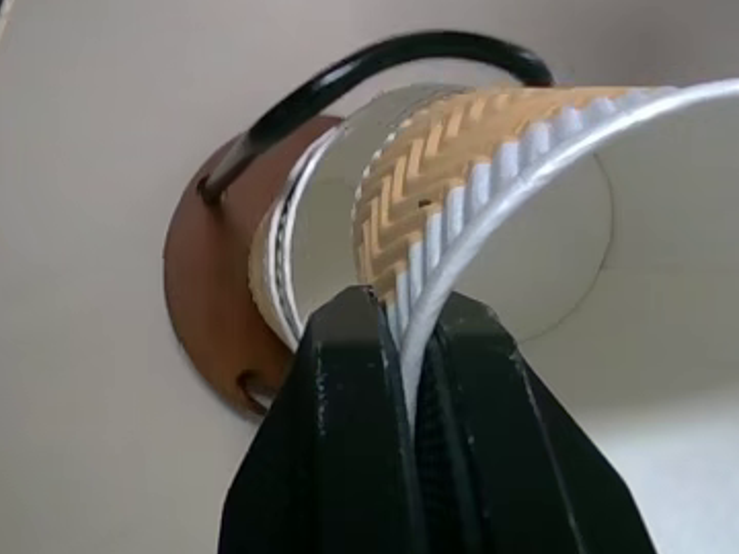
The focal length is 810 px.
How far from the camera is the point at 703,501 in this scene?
11.3 cm

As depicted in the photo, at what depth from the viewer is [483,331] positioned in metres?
0.076

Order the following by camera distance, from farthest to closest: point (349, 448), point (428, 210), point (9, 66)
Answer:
point (9, 66), point (428, 210), point (349, 448)

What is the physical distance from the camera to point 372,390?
0.226 feet

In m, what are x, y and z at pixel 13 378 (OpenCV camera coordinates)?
(-0.116, 0.033, 0.256)

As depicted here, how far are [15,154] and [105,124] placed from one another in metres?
0.031

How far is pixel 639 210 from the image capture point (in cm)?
14.1

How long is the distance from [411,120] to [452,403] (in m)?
0.064

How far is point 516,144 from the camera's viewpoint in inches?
3.19

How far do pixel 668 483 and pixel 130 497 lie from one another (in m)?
0.199

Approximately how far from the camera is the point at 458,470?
66 millimetres

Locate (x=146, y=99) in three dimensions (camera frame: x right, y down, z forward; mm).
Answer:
(-77, -61, 268)

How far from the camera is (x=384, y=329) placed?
0.252 feet

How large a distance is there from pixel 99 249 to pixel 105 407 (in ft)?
0.174

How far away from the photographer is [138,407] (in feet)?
0.882

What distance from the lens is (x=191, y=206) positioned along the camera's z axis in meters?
0.268

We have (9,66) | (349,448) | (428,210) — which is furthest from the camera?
(9,66)

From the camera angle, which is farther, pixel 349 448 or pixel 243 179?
pixel 243 179

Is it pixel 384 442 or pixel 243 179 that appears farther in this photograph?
pixel 243 179

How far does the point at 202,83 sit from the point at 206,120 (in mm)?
13

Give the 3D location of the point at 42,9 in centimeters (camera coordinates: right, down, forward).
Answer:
(-11.0, -9.0, 25.7)

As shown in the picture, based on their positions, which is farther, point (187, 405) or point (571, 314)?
point (187, 405)
